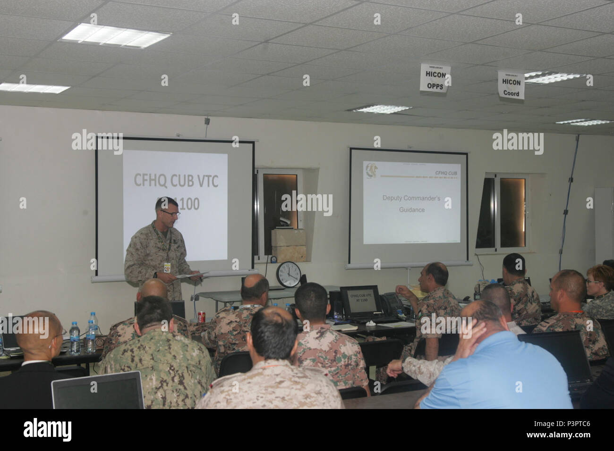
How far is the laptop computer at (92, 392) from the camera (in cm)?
223.0
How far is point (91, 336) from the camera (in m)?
4.307
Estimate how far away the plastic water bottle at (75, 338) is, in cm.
426.2
